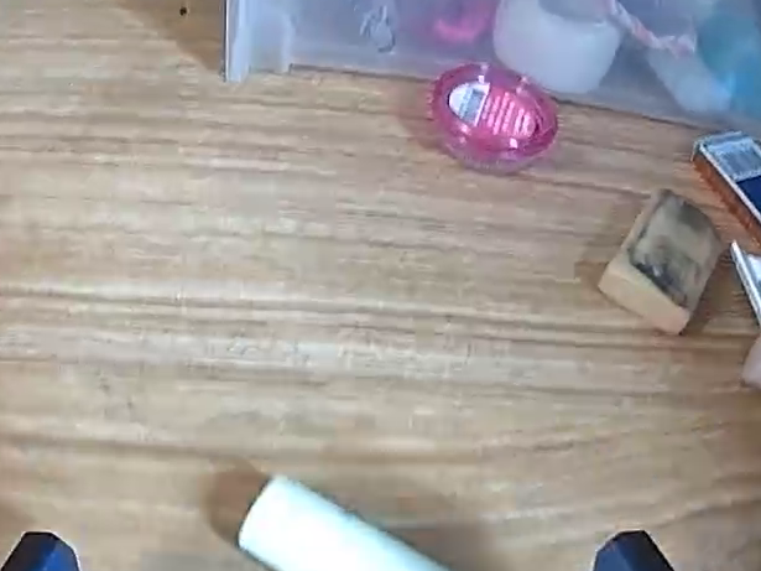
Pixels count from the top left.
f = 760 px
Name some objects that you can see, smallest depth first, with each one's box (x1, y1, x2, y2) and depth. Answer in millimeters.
used eraser: [599, 191, 725, 334]; 176 mm
pink round container: [429, 62, 558, 173]; 195 mm

